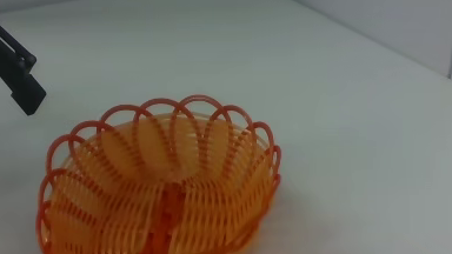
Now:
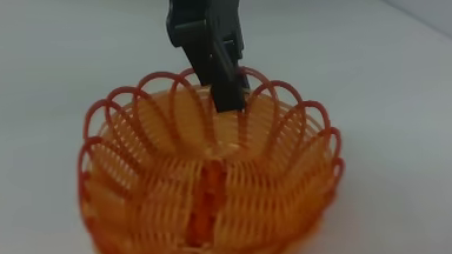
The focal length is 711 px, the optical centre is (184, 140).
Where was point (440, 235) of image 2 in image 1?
[378, 239]
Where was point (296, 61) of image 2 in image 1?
[247, 82]
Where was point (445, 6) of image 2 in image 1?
[386, 21]
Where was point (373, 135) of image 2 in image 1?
[318, 149]
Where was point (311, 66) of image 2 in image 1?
[261, 86]
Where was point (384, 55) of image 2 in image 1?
[329, 72]
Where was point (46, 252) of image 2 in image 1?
out of view
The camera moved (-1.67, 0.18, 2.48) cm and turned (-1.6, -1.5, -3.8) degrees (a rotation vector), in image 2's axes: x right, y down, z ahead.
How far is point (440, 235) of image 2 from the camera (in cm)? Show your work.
Same point in image 1: (378, 239)
Lens distortion: small
Without the rotation = (378, 239) rotated by (1.6, 1.5, 3.8) degrees = (391, 233)
Disparity in x = 391 - 440 = -49 px
Pixels from centre = 391 - 184 = 207 px
Depth = (focal length · move right - pixels from centre · move ahead) / disparity = (711 · (-1.67) - 207 · 2.48) / (-49) = (-1187.37 - 513.36) / (-49) = -1700.73 / (-49) = 34.7 cm
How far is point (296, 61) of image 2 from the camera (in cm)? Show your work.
Same point in image 1: (247, 82)
Lens distortion: small
Without the rotation = (247, 82) rotated by (1.6, 1.5, 3.8) degrees = (270, 67)
Disparity in x = 270 - 296 = -26 px
Pixels from centre = 270 - 184 = 86 px
Depth = (focal length · move right - pixels from centre · move ahead) / disparity = (711 · (-1.67) - 86 · 2.48) / (-26) = (-1187.37 - 213.28) / (-26) = -1400.65 / (-26) = 53.9 cm
